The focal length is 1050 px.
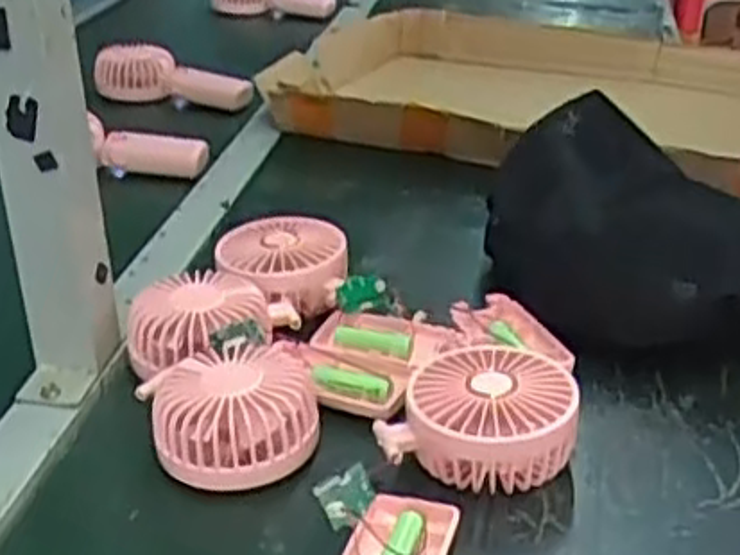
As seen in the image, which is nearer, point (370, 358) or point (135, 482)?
point (135, 482)

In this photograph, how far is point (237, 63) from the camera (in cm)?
172.1

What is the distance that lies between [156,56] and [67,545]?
0.77 m

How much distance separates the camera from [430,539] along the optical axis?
1.667 ft

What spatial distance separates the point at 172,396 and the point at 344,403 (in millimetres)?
103

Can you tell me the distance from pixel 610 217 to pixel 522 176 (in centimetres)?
9.7

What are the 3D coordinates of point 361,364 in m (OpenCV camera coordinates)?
(-0.005, 0.053, 0.639)

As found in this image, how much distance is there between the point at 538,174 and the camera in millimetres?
755

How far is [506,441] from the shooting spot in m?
0.52

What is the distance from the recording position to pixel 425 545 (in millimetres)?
507

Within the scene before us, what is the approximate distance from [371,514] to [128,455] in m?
0.16

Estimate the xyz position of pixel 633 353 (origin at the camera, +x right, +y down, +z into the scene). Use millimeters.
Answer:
(160, 46, 641)

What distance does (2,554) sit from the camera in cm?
51.9

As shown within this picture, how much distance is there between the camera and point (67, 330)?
2.092 ft

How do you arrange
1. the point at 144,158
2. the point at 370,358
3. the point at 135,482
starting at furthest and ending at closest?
the point at 144,158 > the point at 370,358 > the point at 135,482

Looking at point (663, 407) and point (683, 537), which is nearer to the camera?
point (683, 537)

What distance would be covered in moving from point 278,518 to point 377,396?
4.18 inches

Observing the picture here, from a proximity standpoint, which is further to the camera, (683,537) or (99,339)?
(99,339)

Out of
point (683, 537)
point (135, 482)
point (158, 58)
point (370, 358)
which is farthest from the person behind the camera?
point (158, 58)

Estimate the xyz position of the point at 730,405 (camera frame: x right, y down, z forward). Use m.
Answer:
(0.208, 0.074, 0.612)

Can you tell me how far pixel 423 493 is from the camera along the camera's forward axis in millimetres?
532

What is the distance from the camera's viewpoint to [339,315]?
27.00 inches

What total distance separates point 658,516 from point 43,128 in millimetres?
386
